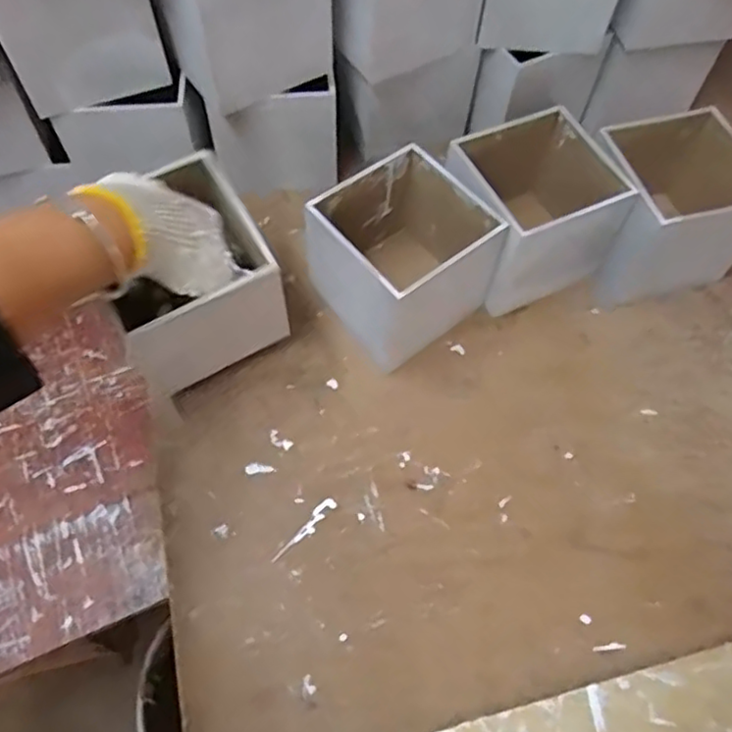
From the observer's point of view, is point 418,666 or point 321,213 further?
point 321,213

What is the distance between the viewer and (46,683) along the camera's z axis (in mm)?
1013

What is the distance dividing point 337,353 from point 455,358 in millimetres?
102

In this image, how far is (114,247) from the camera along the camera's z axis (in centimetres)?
36.5

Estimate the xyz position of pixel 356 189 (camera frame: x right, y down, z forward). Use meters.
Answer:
(-0.007, -0.142, 0.523)

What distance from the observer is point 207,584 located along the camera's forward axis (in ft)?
1.513

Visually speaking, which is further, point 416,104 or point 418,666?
point 416,104

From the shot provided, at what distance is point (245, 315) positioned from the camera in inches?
18.14

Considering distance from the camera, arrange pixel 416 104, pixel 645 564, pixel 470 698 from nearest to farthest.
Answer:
pixel 470 698, pixel 645 564, pixel 416 104

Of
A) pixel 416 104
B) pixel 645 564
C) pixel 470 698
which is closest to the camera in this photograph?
pixel 470 698

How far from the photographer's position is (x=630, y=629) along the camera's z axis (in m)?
0.456

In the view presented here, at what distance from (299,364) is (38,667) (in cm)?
79.6

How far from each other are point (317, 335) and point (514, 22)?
12.93 inches

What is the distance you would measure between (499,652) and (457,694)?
40 millimetres

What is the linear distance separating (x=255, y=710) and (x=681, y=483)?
14.00 inches

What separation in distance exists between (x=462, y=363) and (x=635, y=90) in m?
0.365

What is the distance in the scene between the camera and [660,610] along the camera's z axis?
18.24 inches

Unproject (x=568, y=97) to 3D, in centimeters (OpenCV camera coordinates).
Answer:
(20.5, -27.2, 65.8)

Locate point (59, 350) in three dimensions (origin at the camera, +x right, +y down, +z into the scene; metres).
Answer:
(-0.359, -0.018, 0.762)

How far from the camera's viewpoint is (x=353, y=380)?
1.789 ft

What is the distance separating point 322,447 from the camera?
1.686 ft

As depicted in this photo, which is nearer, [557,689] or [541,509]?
[557,689]

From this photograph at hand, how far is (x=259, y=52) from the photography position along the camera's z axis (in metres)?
0.515
